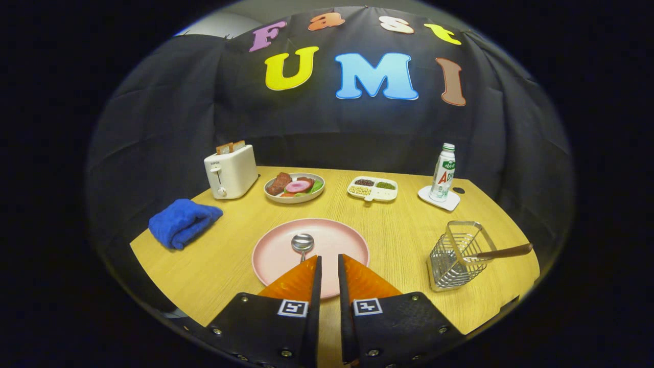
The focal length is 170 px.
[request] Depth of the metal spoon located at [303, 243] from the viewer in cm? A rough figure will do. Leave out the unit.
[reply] 32
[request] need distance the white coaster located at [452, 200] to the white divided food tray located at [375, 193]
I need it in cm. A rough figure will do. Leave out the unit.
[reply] 28
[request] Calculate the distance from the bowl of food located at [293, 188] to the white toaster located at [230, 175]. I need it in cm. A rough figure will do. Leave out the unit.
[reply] 22
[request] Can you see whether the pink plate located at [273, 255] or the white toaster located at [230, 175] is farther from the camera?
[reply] white toaster
